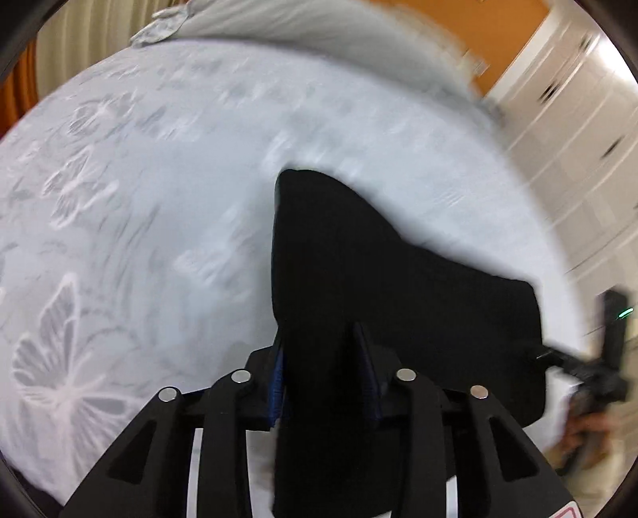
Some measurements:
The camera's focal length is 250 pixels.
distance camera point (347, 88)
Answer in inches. 18.7
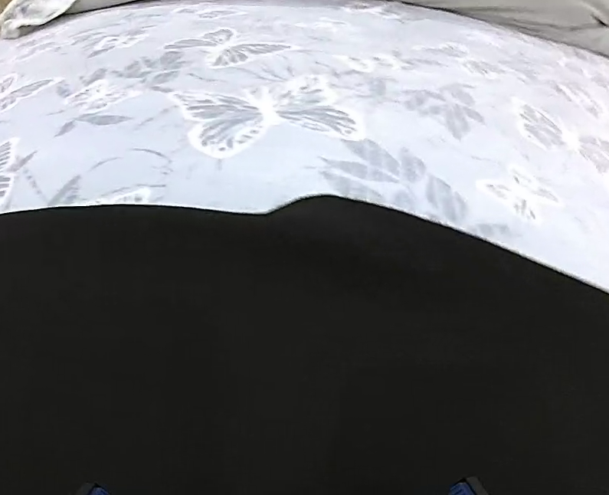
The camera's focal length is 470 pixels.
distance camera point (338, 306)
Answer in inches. 8.3
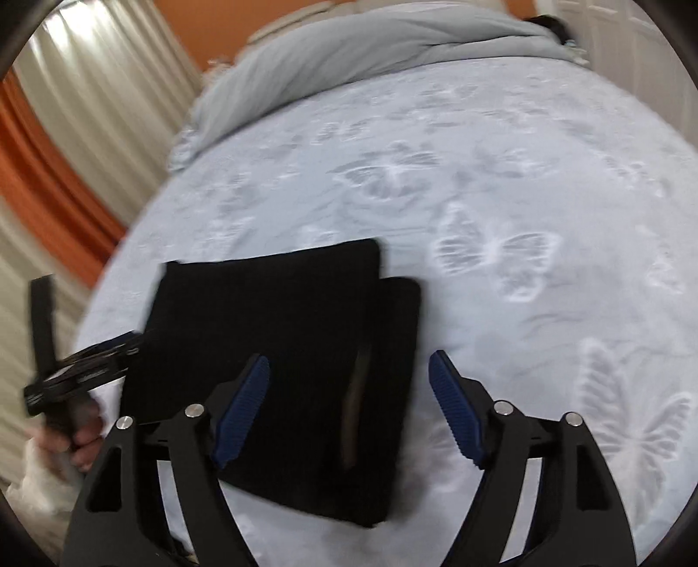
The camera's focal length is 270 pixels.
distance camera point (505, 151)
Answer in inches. 10.8
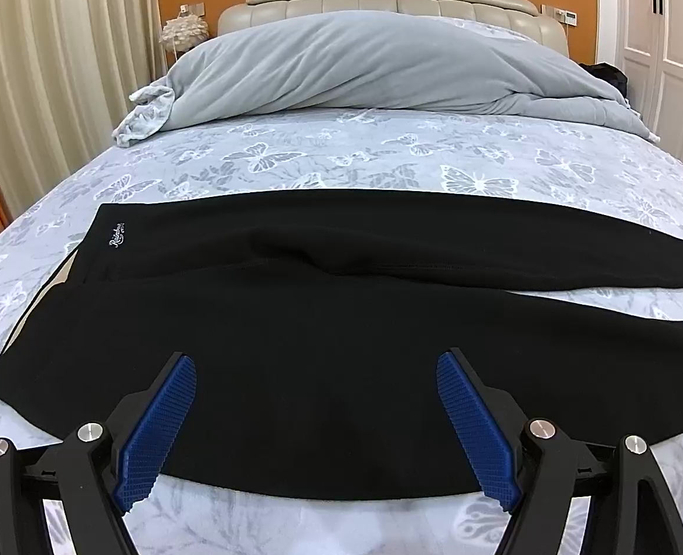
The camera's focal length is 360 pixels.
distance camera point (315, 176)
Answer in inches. 21.6
